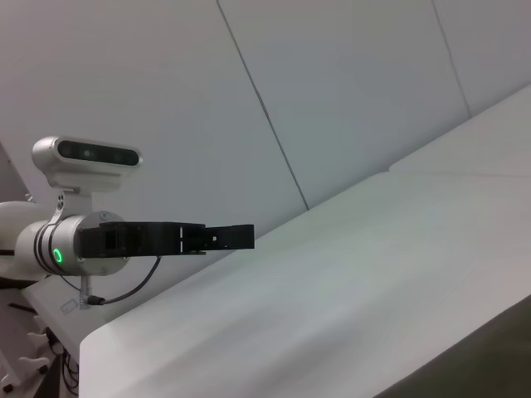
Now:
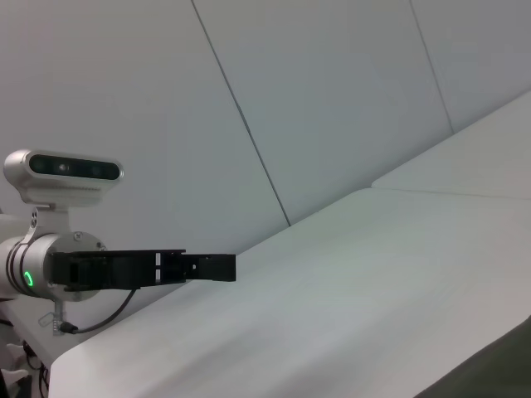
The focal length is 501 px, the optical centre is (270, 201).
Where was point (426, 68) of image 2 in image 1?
[443, 52]
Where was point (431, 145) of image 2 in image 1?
[447, 129]
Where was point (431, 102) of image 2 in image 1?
[448, 86]
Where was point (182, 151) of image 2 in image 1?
[202, 137]
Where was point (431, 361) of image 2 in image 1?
[446, 328]
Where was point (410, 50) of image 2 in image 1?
[426, 35]
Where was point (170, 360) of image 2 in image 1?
[193, 334]
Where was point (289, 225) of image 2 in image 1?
[307, 209]
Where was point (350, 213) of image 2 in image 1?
[367, 196]
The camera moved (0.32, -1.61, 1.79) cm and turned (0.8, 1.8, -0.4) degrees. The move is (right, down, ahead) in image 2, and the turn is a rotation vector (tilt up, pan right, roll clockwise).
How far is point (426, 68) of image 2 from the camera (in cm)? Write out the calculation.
Same point in image 1: (443, 52)
Lens distortion: small
Without the rotation = (443, 52) rotated by (-0.8, -1.8, 0.4) degrees = (426, 62)
Parallax in y = 62 - 68 = -6 px, too small to triangulate
Depth ≈ 99.8 cm
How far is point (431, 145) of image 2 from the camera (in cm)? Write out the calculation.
Same point in image 1: (447, 129)
Lens distortion: small
Without the rotation = (447, 129) rotated by (-0.8, -1.8, 0.4) degrees = (430, 138)
Parallax in y = 138 - 145 = -7 px, too small to triangulate
Depth ≈ 102.4 cm
